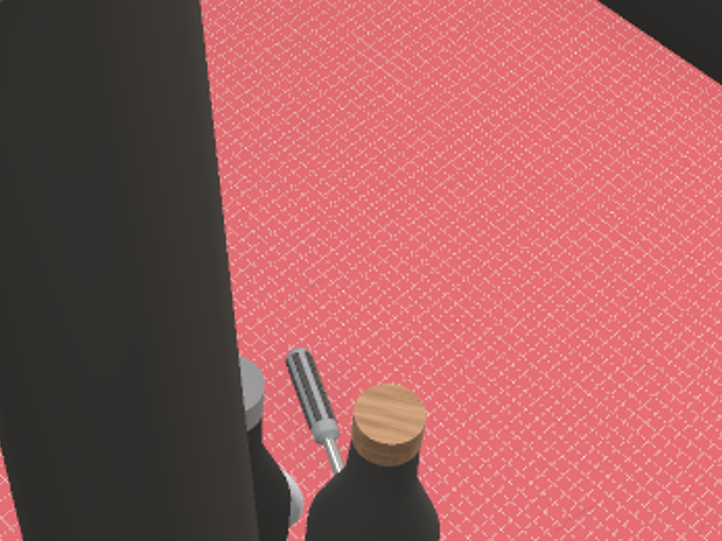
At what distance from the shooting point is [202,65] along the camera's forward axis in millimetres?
528

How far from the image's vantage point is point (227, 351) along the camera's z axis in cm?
59.5

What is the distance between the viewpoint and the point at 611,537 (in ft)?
3.565

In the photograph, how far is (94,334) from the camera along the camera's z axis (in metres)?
0.548

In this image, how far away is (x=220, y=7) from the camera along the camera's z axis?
51.29 inches

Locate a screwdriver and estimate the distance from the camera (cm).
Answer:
(314, 403), 110.5 cm

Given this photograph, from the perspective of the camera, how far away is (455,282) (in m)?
1.181

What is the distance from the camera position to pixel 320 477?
3.593 ft

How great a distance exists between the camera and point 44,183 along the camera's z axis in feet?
1.668
